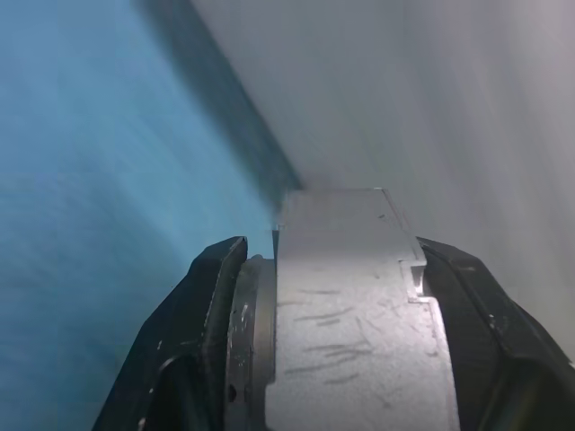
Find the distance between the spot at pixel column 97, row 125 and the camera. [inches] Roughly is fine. 7 inches
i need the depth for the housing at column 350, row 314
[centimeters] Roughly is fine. 6 centimeters
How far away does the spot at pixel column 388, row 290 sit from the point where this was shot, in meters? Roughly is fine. 0.07 meters
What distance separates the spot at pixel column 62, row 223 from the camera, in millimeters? 140 millimeters
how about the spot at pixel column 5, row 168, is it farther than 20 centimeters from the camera no
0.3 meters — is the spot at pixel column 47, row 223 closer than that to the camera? yes
